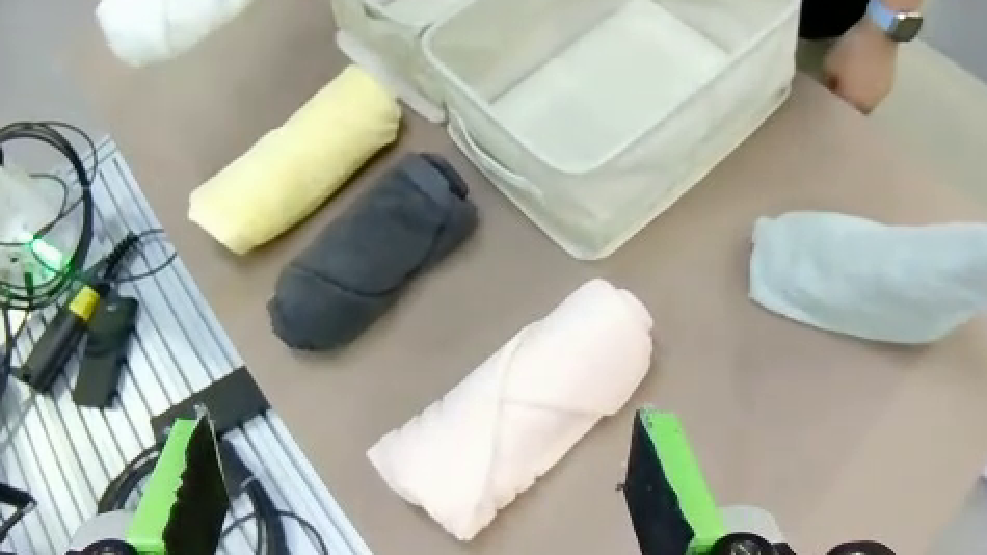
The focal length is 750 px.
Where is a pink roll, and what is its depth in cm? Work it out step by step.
Position in the image: (516, 404)
Edges: (409, 502), (640, 302)
Span in the image = √((640 - 409)² + (502 - 302)²) = 306 px
Real span ≈ 22.1 cm
Distance = focal length × real span / span in the image = 750 × 22.1 / 306 = 54.2 cm
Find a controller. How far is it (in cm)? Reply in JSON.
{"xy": [104, 352], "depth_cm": 89.3}
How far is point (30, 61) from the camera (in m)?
2.68
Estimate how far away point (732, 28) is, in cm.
68.7
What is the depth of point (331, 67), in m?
0.86
